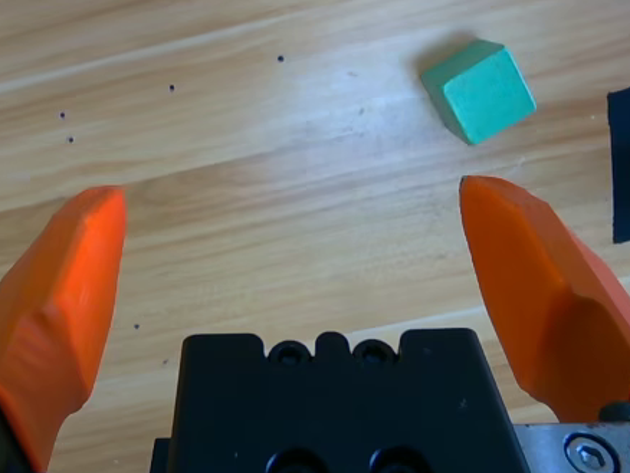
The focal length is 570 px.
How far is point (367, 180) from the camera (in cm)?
35.9
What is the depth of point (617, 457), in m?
0.071
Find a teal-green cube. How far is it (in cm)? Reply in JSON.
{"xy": [476, 91], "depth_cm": 30.0}
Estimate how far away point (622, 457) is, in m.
0.071
